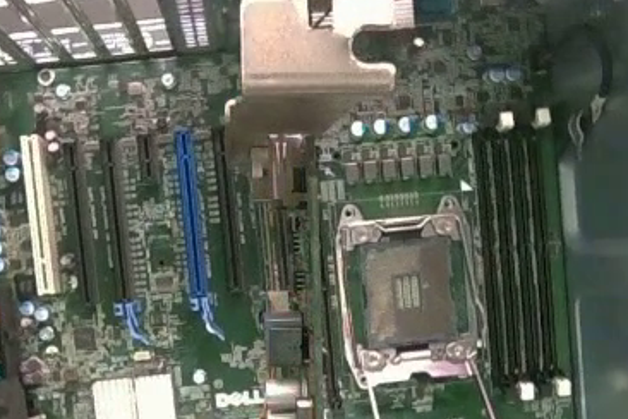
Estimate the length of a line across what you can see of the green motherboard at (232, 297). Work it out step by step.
Physical span ≈ 30.5 cm
Edge pixels: (23, 328), (561, 251)
Span in pixels = √((561 - 23)² + (328 - 251)²) = 543 px
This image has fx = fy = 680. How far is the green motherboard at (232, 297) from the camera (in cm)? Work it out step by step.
Distance from the camera = focal length · physical span / span in pixels = 680 · 30.5 / 543 = 38.2 cm
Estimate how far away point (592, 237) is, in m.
0.352
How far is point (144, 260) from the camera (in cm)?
37.6
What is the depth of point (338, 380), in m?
0.381
